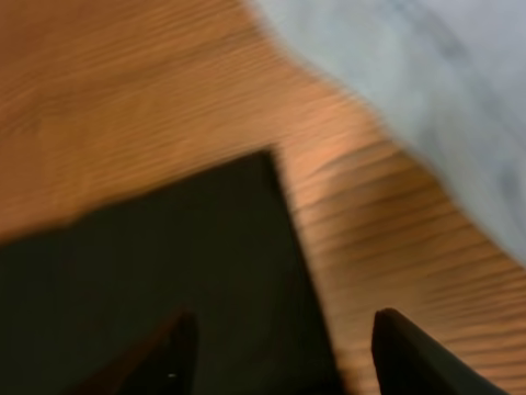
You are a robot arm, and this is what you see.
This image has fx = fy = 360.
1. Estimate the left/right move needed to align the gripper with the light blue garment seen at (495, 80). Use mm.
right: 104
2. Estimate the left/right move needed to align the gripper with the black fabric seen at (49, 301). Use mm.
left: 181
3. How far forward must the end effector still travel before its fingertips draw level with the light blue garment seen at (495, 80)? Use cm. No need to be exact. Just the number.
11
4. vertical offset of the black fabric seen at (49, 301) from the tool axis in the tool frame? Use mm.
down: 114
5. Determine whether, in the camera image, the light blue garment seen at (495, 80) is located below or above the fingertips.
above
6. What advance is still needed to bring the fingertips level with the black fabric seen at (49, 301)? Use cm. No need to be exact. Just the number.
14
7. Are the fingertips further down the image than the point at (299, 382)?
no
